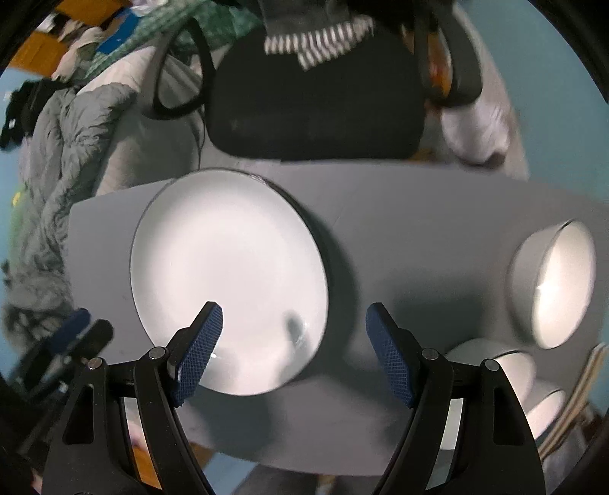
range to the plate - 19 centimeters
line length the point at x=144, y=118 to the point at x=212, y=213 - 77 centimeters
